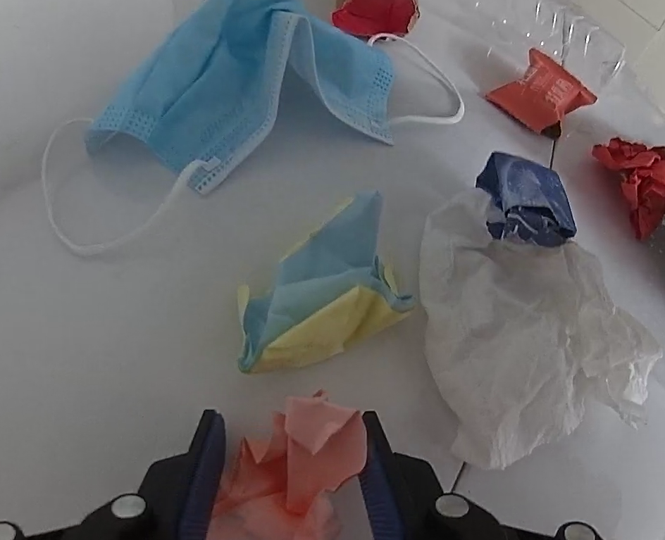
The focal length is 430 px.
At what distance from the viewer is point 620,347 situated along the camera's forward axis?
0.143m

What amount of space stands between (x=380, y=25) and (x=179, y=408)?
0.754 feet

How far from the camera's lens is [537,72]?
0.229m

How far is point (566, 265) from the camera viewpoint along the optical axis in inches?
5.78

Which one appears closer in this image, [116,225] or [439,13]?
[116,225]

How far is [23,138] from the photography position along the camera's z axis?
158mm

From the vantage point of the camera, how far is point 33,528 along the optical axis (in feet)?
0.292

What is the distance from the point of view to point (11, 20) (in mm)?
212

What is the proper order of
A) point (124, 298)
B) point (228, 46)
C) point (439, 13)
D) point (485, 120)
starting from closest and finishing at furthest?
point (124, 298), point (228, 46), point (485, 120), point (439, 13)

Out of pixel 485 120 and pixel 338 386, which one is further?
pixel 485 120

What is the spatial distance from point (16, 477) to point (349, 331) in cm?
11.6

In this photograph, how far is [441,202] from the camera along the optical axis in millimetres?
181

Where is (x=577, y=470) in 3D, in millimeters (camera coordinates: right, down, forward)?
(97, 73, 135)

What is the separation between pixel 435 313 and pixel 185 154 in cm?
11.1

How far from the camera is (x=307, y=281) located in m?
0.126

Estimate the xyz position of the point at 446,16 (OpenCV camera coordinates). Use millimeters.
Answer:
(92, -199, 290)

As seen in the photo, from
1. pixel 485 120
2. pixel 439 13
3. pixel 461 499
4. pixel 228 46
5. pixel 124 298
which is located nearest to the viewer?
pixel 461 499

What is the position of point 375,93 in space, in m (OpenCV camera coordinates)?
(0.022, -0.085, 0.196)

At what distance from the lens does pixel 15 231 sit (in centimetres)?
13.5

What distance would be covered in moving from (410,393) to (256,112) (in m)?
0.120

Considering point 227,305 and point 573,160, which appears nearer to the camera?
point 227,305

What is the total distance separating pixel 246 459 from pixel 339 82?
0.506ft

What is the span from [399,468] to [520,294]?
0.088 meters
